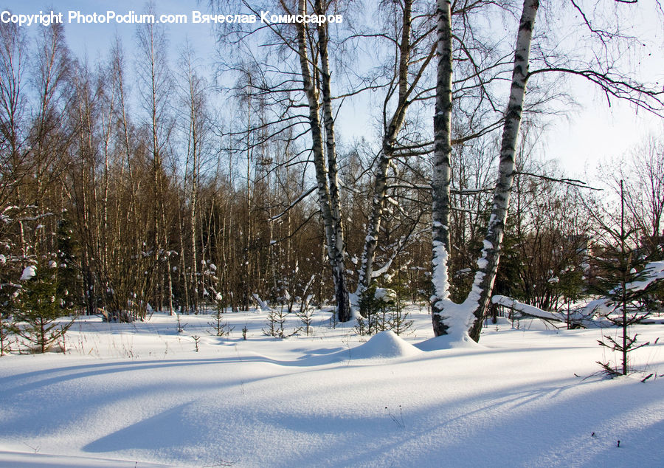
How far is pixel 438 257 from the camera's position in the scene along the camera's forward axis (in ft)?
16.8

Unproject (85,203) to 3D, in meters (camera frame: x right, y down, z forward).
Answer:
(-7.72, -0.96, 11.29)

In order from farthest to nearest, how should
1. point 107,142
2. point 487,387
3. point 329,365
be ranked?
point 107,142 > point 329,365 > point 487,387

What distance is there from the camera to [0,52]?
11.1m

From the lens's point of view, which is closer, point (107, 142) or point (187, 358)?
point (187, 358)

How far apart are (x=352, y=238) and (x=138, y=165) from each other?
39.6 ft

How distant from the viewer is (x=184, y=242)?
22688mm

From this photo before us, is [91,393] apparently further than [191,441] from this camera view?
Yes

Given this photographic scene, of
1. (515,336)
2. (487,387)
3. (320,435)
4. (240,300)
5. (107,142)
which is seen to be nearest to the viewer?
(320,435)

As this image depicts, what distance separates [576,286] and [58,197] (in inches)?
824

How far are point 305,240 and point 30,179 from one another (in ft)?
45.3

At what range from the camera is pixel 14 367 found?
11.8ft

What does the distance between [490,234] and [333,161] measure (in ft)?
14.4

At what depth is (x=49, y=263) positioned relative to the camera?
8.90 m

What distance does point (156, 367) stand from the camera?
361cm

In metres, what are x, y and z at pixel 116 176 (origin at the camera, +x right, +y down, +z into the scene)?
(-8.70, -2.30, 14.51)

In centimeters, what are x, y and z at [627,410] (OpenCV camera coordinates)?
(189, 113, 230)

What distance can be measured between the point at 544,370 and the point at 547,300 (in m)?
7.62

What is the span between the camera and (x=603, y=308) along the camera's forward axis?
24.7 feet

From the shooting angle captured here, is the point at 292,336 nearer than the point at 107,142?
Yes

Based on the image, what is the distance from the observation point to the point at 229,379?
3223 millimetres

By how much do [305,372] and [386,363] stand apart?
0.88m

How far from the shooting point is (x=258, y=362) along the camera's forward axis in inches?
154
